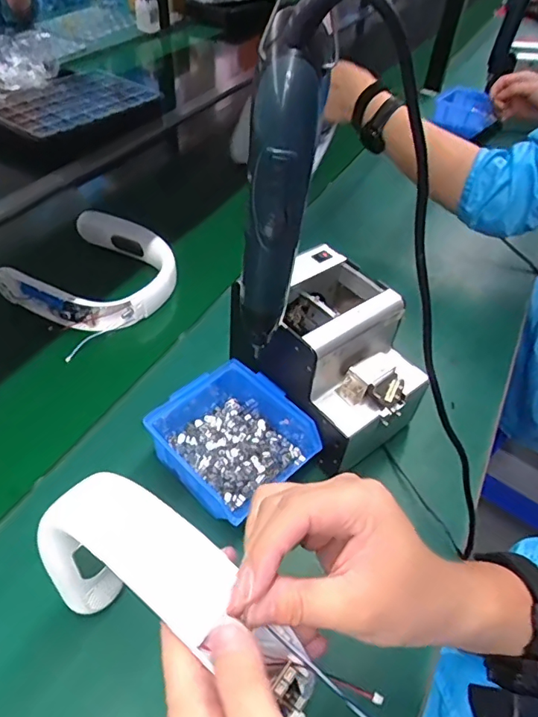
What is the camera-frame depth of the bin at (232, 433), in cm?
50.2
